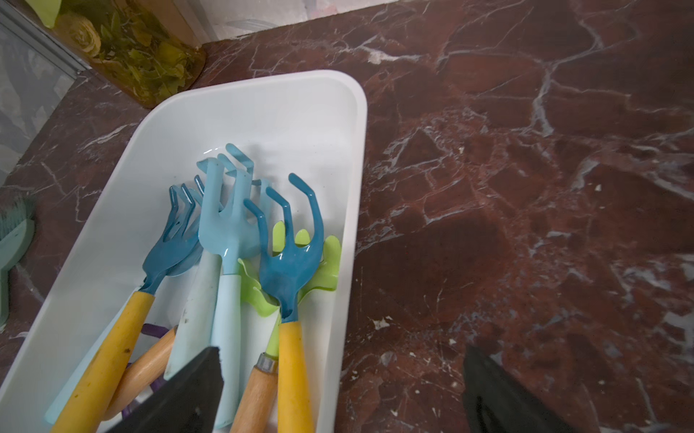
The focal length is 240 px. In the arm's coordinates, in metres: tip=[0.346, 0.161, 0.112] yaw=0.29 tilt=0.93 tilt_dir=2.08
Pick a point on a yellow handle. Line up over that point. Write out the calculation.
Yellow handle: at (80, 417)
Going straight down, the gripper lands at: (378, 349)
Error right in the picture ≈ -0.202 m
Error up in the picture ≈ -0.043 m
Picture right, in the arm's axes = (cos(yaw), sin(yaw)) = (cos(0.29), sin(0.29)) = (0.958, 0.286)
Picture up, in the arm's axes = (-sin(yaw), cos(yaw)) = (-0.286, 0.958)
Move = error right × picture right + error up × picture up = -0.202 × (0.958, 0.286) + (-0.043) × (-0.286, 0.958) = (-0.181, -0.099) m
Target = tip + move = (0.346, 0.161) + (-0.181, -0.099) = (0.165, 0.062) m
Length of the move = √((-0.181)² + (-0.099)²) = 0.206 m
Lined up to begin with (within 0.02 m)? 0.206 ≥ 0.02, so no
